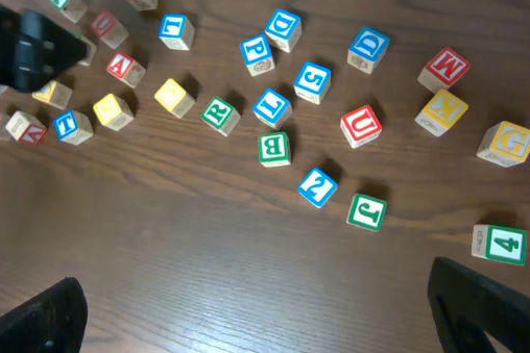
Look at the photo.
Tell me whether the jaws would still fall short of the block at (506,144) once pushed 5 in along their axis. yes
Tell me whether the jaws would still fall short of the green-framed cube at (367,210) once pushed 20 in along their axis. no
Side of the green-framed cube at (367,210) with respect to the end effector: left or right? Right.
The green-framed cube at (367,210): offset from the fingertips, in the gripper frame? It's 4.5 in right, 3.8 in down and 8.1 in forward in the gripper's frame.
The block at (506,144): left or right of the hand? The block at (506,144)? right.
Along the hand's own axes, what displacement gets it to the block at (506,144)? Measured from the fingertips in the gripper frame, the block at (506,144) lies 9.2 in right, 1.2 in down and 8.5 in forward.
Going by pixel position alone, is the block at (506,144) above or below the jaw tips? In the photo, the block at (506,144) is above the jaw tips.
